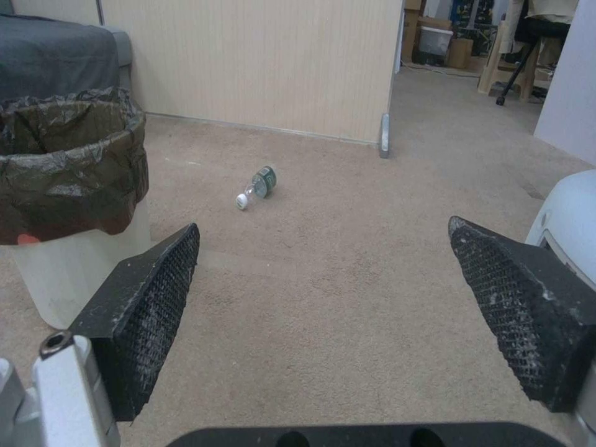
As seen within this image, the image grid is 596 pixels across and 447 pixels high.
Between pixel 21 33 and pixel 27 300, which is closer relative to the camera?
pixel 27 300

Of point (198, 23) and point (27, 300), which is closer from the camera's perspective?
point (27, 300)

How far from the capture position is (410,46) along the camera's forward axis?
3622mm

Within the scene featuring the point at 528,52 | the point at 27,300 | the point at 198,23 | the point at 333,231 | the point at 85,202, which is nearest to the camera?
the point at 85,202

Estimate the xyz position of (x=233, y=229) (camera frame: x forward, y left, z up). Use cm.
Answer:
(78.6, 17.4, -0.9)

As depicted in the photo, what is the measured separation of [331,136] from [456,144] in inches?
22.82

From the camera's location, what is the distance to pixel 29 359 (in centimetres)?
48.1

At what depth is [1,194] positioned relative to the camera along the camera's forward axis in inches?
16.37

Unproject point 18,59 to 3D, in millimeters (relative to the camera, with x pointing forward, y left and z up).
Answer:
(930, 874, 383)

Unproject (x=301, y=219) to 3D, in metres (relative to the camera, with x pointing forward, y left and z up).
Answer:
(0.845, -0.003, 0.011)

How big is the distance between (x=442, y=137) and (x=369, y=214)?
82.6cm

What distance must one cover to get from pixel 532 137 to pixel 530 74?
3.532 ft

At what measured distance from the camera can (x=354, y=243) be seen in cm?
76.6

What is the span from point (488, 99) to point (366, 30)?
156.5cm

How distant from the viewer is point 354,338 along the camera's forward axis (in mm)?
541

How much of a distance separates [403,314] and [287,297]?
23.0 cm

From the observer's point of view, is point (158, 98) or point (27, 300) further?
point (158, 98)

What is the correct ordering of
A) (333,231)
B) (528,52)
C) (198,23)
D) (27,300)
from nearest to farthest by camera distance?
(27,300)
(333,231)
(198,23)
(528,52)

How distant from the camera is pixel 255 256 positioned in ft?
2.32

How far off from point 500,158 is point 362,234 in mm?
897

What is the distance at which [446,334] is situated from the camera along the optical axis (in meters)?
0.56

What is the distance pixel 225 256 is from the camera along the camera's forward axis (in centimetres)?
69.9

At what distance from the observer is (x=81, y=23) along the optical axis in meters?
1.41
